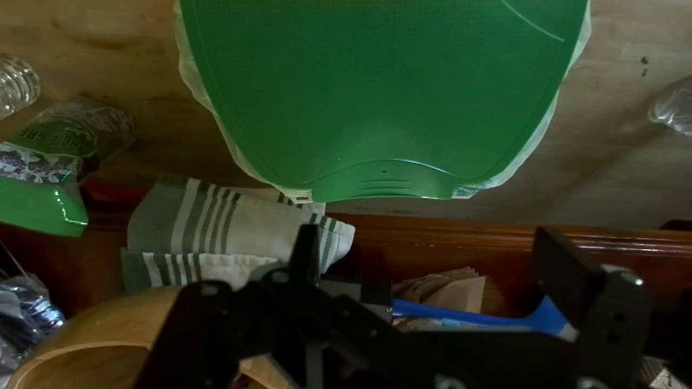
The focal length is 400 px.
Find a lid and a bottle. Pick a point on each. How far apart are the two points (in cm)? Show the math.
Lid: at (380, 98), depth ≈ 28.4 cm
Bottle: at (20, 82), depth ≈ 46.2 cm
Gap across the image ≈ 41.1 cm
Depth gap = 46.2 - 28.4 = 17.8 cm
Straight-line distance = √(gap across the image² + depth gap²) = √(41.1² + 17.8²) = 44.8 cm
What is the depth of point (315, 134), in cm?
29.5
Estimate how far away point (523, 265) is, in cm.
47.7
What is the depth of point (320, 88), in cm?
28.0
